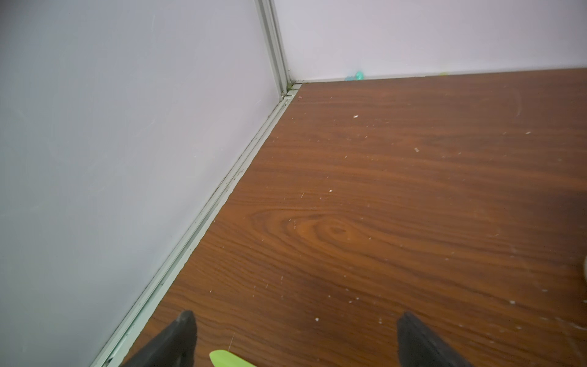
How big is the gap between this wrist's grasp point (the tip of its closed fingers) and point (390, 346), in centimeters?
13.7

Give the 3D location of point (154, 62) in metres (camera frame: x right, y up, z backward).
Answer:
(-0.190, 0.169, -0.281)

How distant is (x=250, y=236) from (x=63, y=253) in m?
0.199

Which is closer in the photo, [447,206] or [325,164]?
[447,206]

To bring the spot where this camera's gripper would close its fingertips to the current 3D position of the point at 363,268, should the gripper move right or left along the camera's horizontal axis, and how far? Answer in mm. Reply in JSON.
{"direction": "right", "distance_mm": 74}

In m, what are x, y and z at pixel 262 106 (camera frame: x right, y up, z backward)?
(-0.074, 0.199, -0.499)

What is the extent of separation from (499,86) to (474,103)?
7.1 cm

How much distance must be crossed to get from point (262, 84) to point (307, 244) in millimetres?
398

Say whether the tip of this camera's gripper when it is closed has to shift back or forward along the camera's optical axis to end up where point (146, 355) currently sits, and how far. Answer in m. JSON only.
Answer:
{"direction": "back", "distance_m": 0.029}

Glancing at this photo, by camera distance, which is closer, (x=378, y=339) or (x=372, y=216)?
(x=378, y=339)

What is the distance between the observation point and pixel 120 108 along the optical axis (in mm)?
252

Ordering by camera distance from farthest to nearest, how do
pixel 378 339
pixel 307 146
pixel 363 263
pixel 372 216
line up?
1. pixel 307 146
2. pixel 372 216
3. pixel 363 263
4. pixel 378 339

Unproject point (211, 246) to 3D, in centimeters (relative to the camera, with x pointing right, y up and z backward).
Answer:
(-11.2, -6.7, -27.9)

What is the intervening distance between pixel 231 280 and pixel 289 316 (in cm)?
8.0

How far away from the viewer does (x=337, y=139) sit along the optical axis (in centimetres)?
36.1

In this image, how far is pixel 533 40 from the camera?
35.9 centimetres

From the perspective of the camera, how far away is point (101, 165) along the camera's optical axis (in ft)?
0.793

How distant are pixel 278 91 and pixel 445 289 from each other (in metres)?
0.522

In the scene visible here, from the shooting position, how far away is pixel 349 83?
48.1 cm

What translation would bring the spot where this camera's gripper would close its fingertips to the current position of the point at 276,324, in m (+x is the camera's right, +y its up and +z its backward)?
(-0.017, -0.070, -0.111)

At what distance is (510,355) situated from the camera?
0.521 ft

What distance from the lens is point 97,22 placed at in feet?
0.733

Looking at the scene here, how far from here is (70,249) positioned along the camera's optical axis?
0.226m

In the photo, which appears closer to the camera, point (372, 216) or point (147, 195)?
point (372, 216)

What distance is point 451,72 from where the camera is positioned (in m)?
0.428

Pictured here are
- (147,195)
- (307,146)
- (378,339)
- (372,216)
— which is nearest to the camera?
(378,339)

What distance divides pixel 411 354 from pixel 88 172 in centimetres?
32.6
